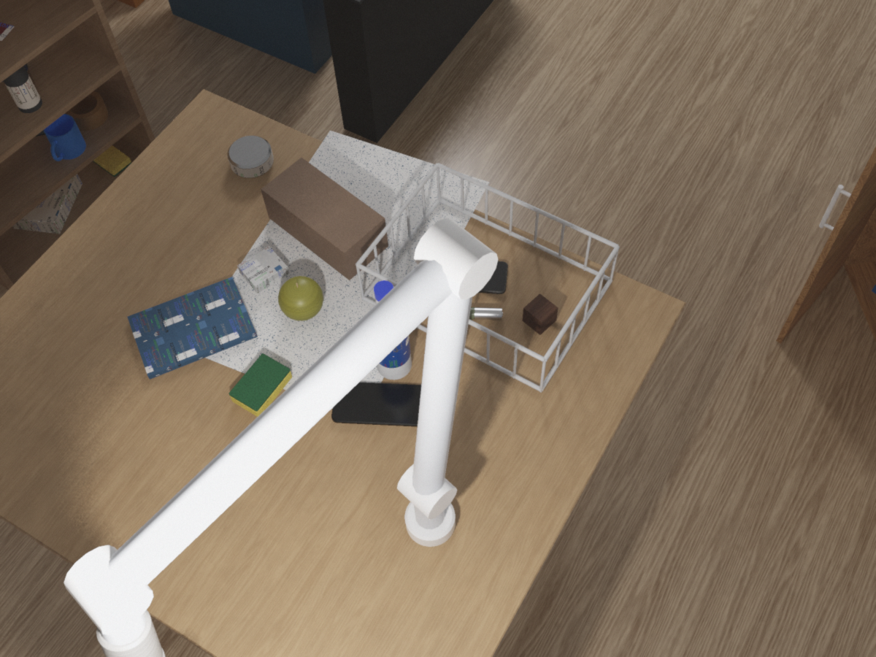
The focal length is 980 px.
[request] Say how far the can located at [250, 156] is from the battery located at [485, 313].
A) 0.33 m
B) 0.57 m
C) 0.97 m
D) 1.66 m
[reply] B
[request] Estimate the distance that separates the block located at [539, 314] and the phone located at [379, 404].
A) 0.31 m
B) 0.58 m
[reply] A
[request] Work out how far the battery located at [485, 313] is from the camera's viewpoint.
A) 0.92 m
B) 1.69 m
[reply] B
